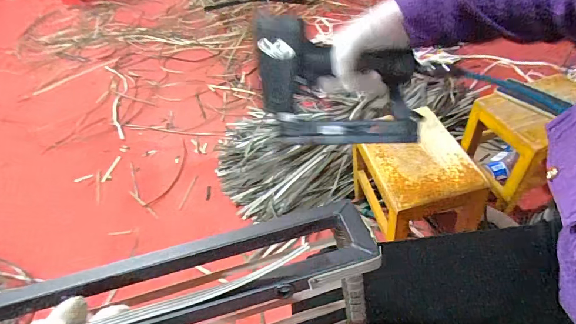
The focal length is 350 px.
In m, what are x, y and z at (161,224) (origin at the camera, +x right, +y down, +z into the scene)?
(-0.351, 0.178, 1.050)

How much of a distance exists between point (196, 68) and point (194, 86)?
16.4cm

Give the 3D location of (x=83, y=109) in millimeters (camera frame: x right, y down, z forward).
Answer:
(-834, -218, 1556)

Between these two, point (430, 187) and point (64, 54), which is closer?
point (430, 187)

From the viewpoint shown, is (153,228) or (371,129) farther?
(153,228)

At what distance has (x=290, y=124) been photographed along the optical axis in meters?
0.445

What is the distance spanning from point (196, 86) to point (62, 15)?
4.760ft

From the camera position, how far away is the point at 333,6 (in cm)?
191.5

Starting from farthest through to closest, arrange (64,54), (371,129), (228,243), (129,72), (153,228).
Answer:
(64,54)
(129,72)
(153,228)
(371,129)
(228,243)

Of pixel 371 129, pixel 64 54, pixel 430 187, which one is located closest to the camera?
pixel 371 129

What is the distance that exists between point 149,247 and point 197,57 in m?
1.067

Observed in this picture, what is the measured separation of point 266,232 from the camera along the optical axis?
0.240m

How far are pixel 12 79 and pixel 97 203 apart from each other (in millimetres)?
1117

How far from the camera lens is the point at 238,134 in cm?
118.0

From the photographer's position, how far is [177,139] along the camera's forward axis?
4.376ft

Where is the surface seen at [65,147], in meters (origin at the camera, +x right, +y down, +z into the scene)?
(-0.782, -0.050, 1.351)

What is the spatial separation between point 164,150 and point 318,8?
118.6cm

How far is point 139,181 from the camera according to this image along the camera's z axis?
3.921 feet

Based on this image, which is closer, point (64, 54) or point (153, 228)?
point (153, 228)

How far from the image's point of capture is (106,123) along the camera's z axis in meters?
1.444

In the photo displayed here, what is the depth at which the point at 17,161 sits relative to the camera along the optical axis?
1331 millimetres

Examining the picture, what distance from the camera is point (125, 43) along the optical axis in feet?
6.476

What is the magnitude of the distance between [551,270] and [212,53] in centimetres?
167.3
